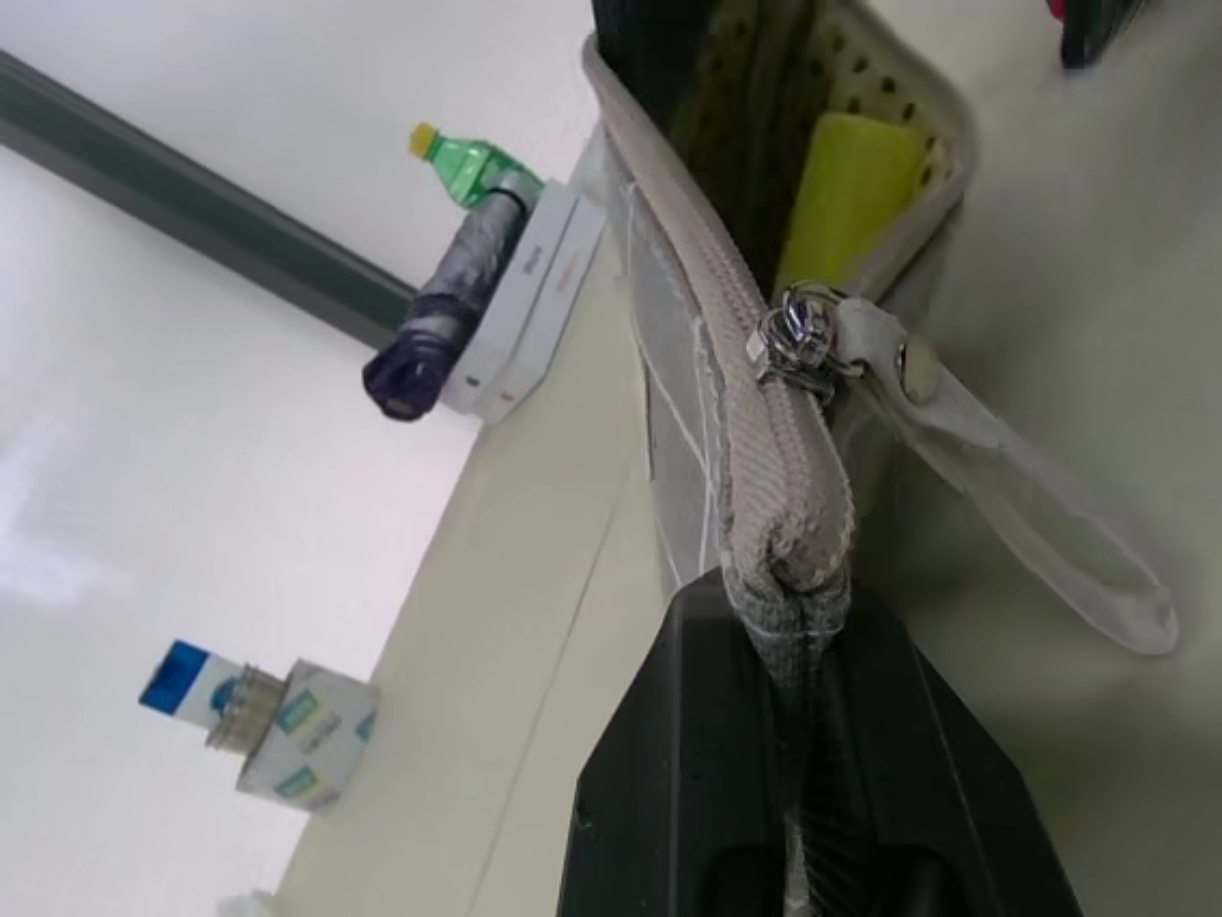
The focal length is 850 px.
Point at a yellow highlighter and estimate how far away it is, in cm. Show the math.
Pixel: (863, 173)
Endpoints: (796, 198), (889, 222)
Size in the image = sqrt((889 - 796)^2 + (222 - 198)^2) = 96 px
True size: about 1.9 cm
Depth = focal length * true size / size in the image = 850 * 1.9 / 96 = 16.8 cm
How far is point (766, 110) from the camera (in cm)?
16.9
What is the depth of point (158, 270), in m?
0.905
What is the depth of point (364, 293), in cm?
94.2
